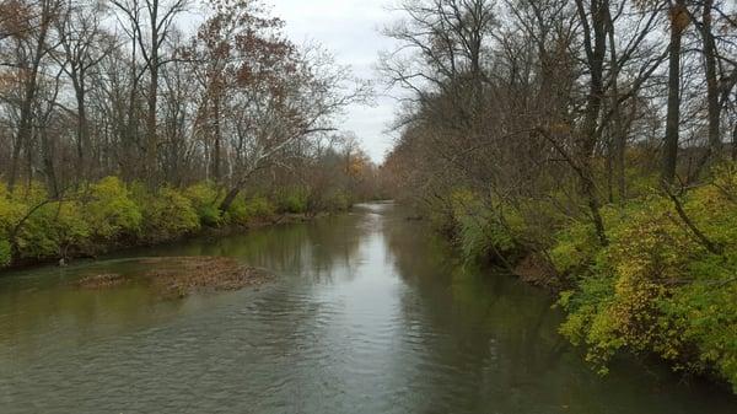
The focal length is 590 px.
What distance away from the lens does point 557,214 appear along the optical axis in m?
14.4

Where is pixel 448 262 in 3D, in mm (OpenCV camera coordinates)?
(3122, 2145, 22734)

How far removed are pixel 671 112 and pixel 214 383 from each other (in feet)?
41.7

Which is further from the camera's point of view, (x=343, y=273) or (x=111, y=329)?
(x=343, y=273)

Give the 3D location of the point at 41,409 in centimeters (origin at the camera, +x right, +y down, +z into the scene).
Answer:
(-447, 277, 800)

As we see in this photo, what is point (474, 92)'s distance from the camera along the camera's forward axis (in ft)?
89.1

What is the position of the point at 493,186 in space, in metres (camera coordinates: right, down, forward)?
(3.45, -0.58, 16.20)

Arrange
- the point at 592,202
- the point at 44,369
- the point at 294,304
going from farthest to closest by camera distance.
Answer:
the point at 294,304 > the point at 592,202 > the point at 44,369

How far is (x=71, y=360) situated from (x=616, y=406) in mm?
8751

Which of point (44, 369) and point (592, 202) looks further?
point (592, 202)

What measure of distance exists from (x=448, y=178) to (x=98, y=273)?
1190 centimetres

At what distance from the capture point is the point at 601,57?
17797mm

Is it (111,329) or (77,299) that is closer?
(111,329)

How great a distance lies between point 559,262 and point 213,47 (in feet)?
87.7

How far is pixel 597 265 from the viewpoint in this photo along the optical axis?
403 inches

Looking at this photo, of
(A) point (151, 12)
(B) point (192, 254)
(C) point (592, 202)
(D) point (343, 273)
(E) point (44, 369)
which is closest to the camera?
(E) point (44, 369)

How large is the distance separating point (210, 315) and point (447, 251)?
1468 cm

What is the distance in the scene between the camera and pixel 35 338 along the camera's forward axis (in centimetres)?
1145

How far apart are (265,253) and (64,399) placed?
1757cm

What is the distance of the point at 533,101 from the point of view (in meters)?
14.9

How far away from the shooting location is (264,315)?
44.3 feet

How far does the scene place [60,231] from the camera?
21.5 meters

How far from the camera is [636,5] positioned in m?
11.6
